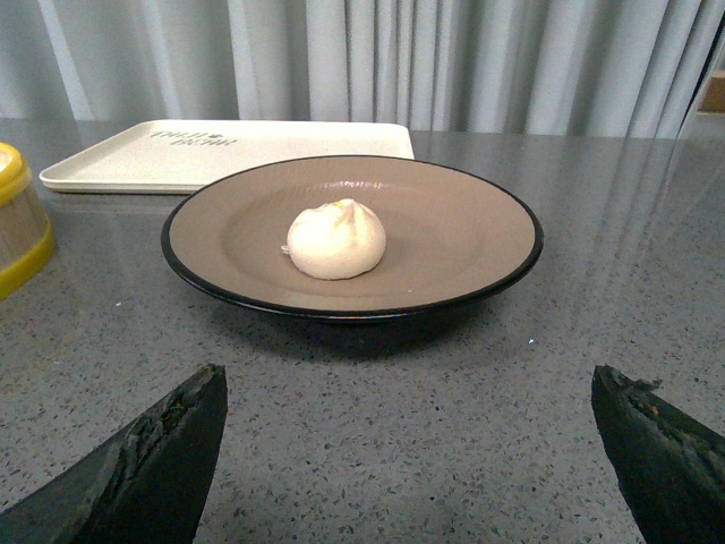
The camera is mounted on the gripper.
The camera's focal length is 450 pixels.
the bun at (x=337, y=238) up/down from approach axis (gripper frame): Down 1.4 inches
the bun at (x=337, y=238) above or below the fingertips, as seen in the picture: Above
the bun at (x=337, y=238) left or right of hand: Left
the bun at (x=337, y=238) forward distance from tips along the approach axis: 5.9 inches
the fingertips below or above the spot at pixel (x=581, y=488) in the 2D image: Above
